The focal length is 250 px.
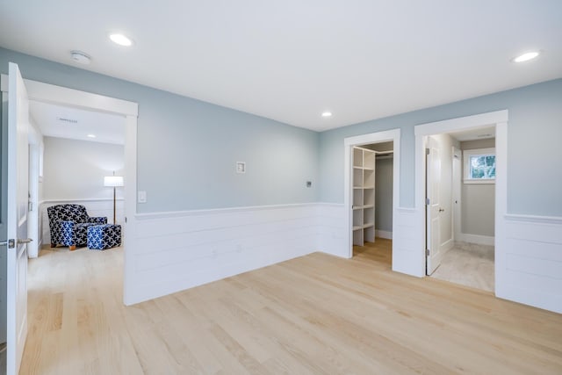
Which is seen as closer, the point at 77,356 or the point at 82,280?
the point at 77,356

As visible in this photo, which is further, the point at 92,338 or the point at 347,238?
the point at 347,238

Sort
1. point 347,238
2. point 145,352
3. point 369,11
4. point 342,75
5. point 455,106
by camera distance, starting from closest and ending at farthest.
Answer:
point 369,11, point 145,352, point 342,75, point 455,106, point 347,238

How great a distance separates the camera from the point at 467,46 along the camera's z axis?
2.00 metres

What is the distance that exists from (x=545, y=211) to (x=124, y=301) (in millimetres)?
4684

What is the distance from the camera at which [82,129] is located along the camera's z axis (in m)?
5.06

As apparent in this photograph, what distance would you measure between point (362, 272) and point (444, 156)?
8.96 feet

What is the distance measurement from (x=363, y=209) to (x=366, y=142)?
2002mm

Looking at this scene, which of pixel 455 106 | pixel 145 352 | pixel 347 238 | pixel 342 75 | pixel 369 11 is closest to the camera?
pixel 369 11

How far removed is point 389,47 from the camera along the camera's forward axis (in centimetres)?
203

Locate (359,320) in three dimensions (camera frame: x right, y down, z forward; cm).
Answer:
(77, 130, 241)

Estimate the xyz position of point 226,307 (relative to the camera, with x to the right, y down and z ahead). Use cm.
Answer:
(-58, 129, 266)

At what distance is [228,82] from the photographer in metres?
2.72

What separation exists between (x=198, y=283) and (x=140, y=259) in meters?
0.81

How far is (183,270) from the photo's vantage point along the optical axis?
3.11m

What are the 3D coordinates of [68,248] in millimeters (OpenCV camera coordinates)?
(-4326, 1249, 5023)

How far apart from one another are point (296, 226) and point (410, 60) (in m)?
3.11

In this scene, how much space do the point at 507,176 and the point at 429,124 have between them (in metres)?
1.11

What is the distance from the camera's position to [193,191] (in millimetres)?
3211

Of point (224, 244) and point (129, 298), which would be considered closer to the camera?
point (129, 298)

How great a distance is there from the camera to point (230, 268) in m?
3.56

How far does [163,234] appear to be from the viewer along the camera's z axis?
2.95 m

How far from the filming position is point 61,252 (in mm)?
4773
